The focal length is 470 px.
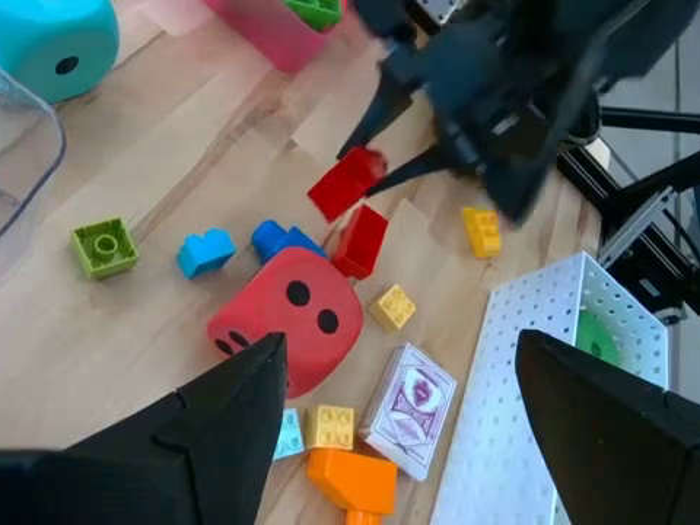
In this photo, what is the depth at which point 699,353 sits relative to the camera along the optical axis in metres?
2.384

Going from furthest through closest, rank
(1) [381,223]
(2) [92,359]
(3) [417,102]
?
(3) [417,102]
(1) [381,223]
(2) [92,359]

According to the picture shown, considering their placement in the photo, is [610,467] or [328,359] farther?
[328,359]

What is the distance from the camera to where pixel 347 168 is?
35.2 centimetres

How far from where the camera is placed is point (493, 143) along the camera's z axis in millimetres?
289

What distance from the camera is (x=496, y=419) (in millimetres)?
404

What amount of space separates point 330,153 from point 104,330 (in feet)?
0.884

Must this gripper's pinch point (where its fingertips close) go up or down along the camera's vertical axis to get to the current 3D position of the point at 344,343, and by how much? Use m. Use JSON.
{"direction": "down", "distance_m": 0.035}

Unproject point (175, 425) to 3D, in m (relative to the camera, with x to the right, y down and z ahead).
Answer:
(-0.024, 0.022, 0.064)

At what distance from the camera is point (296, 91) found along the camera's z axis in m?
0.492

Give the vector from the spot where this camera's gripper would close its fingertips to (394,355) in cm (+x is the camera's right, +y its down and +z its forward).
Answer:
(2.8, 6.5, 32.3)

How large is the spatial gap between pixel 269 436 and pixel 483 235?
48.7 cm

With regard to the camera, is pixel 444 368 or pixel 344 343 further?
pixel 444 368

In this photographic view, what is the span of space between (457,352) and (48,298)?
1.172 feet

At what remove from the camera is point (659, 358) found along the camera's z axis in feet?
1.539

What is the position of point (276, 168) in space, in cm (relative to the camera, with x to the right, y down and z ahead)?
(-6.8, -8.8, 44.3)

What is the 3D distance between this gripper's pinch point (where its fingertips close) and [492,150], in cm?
21.9

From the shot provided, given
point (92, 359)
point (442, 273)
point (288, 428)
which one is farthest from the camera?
point (442, 273)

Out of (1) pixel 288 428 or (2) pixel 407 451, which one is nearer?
(1) pixel 288 428

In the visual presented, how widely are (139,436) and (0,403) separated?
0.286 metres

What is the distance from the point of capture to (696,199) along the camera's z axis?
2136 millimetres

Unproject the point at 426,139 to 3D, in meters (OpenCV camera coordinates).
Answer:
(0.094, -0.151, 0.577)

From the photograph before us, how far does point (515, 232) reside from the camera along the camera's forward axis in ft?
2.004

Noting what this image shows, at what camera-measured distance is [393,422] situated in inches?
15.33

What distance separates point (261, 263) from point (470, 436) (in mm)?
240

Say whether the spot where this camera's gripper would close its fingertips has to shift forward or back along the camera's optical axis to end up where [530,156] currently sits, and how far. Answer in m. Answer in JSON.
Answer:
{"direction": "forward", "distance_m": 0.162}

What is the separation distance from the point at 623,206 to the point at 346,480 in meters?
0.633
